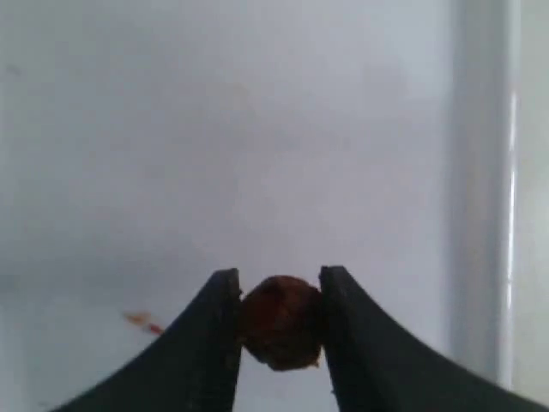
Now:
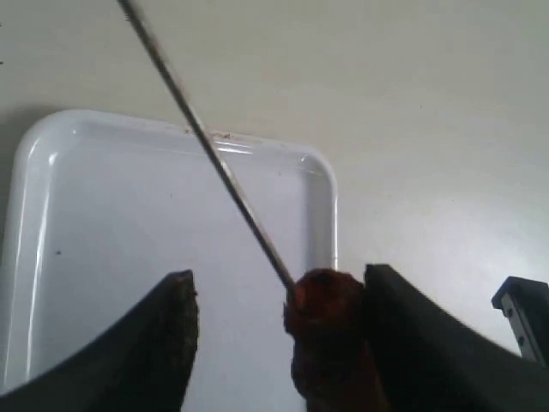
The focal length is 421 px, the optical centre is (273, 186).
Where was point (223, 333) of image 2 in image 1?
[301, 221]
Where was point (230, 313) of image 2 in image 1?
[312, 190]
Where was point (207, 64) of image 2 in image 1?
out of view
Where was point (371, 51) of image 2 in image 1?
out of view
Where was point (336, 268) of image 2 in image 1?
[510, 122]
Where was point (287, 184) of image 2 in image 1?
out of view
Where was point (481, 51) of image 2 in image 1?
out of view
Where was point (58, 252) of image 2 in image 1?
[26, 81]
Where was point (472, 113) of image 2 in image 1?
out of view
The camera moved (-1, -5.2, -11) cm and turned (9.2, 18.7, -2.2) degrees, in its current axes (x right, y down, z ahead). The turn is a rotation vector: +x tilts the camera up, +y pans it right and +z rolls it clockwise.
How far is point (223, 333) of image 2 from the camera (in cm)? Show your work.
Same point in image 1: (301, 221)
Lens distortion: small
Corrected for the turn = (301, 221) rotated by (-9.2, -18.7, 2.2) degrees = (157, 292)
Shift in x = 157 - 223 = -66 px
Pixels from centre = 157 - 273 = -116 px
Depth = (focal length * move right - pixels from centre * move ahead) / shift = (421 * (-1) - (-116) * (-11)) / (-66) = (-421 - 1276) / (-66) = -1697 / (-66) = 25.7 cm
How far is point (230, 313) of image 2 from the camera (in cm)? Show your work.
Same point in image 1: (312, 190)
Lens distortion: small
Corrected for the turn = (312, 190) rotated by (-9.2, -18.7, 2.2) degrees = (170, 259)
Shift in x = 170 - 230 = -60 px
Pixels from centre = 170 - 273 = -103 px
Depth = (focal length * move right - pixels from centre * move ahead) / shift = (421 * (-1) - (-103) * (-11)) / (-60) = (-421 - 1133) / (-60) = -1554 / (-60) = 25.9 cm
